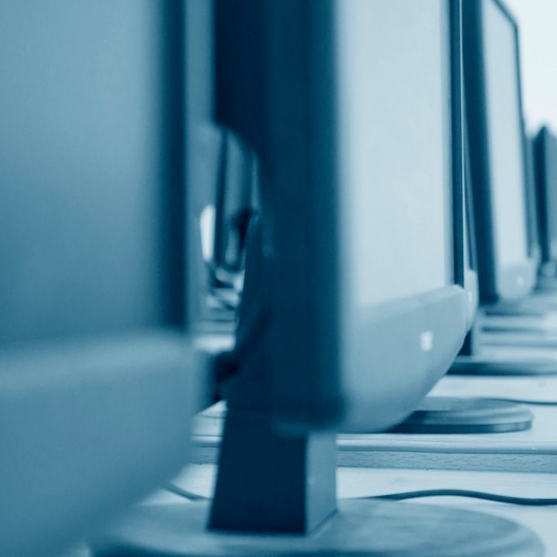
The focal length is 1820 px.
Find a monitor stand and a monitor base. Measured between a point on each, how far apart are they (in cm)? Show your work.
Monitor stand: pixel (300, 508), depth ≈ 93.5 cm
Monitor base: pixel (328, 538), depth ≈ 93.1 cm
Difference across the image ≈ 2.1 cm
Depth difference = 93.5 − 93.1 = 0.4 cm
Distance = √(difference across the image² + depth difference²) = √(2.1² + 0.4²) = 2.1 cm
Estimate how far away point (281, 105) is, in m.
0.816
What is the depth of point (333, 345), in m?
0.814
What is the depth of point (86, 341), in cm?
69.5
